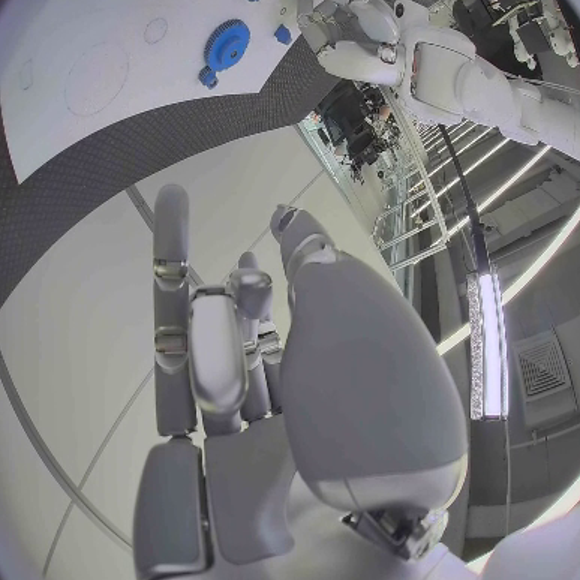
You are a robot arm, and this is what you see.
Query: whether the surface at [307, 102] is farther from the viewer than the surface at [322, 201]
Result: No.
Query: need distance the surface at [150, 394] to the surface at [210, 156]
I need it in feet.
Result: 4.0 ft.
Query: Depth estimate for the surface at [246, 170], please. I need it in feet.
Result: 4.1 ft.
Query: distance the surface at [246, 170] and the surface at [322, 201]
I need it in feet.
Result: 1.8 ft.
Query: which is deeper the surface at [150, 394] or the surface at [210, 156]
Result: The surface at [210, 156].
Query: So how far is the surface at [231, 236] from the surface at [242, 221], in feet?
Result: 0.3 ft.
